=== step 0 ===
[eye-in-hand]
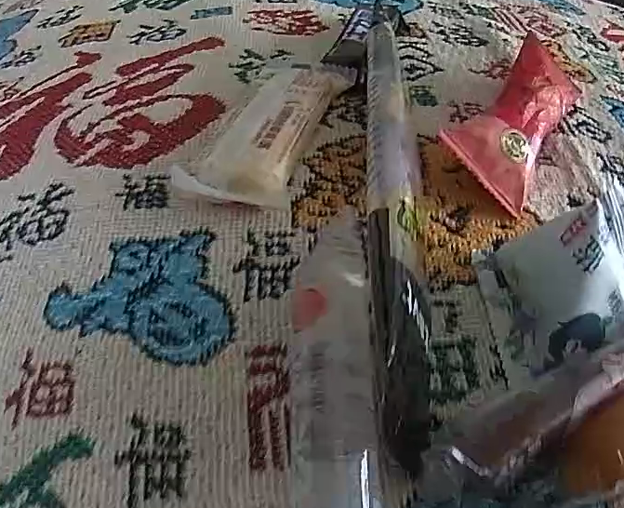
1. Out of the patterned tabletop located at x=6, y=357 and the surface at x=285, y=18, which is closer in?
It's the patterned tabletop located at x=6, y=357.
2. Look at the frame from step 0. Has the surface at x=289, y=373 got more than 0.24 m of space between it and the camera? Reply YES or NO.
NO.
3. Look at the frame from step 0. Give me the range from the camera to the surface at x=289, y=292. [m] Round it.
It's roughly 0.18 m from the lens.
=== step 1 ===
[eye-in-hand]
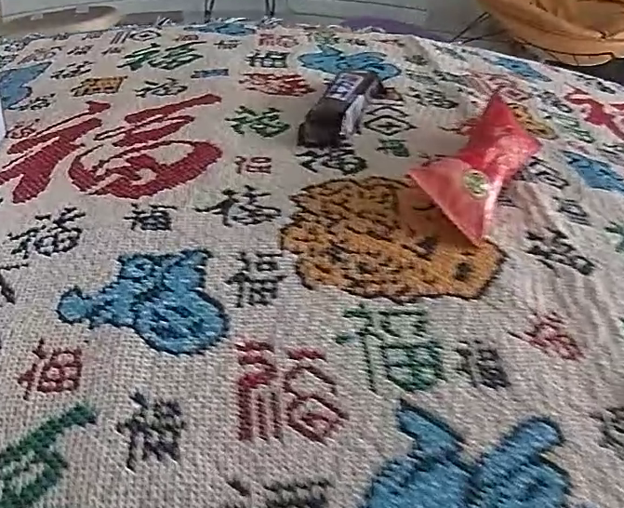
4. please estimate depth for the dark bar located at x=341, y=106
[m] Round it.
0.30 m, roughly.
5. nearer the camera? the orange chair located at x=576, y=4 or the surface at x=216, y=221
The surface at x=216, y=221 sits closer.
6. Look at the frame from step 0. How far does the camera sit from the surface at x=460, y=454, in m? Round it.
Estimated at 0.12 m.
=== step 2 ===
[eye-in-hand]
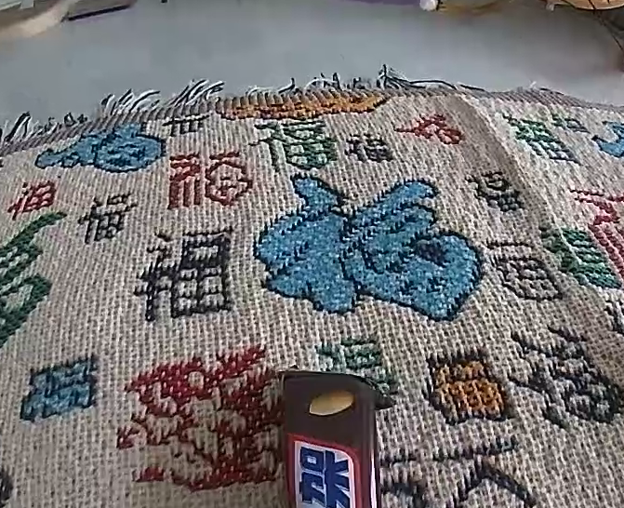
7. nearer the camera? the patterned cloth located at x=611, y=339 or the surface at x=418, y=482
The surface at x=418, y=482 is in front.
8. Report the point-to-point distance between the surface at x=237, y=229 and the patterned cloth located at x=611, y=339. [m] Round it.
Just about 0.13 m.
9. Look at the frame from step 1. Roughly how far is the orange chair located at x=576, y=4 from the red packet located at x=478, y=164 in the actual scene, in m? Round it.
The distance is about 2.22 m.
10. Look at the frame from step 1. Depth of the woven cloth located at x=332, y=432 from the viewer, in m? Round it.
That's 0.16 m.
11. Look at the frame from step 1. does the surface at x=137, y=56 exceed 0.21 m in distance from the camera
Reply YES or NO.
YES.
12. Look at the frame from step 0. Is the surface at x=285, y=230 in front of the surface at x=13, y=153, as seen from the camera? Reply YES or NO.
YES.
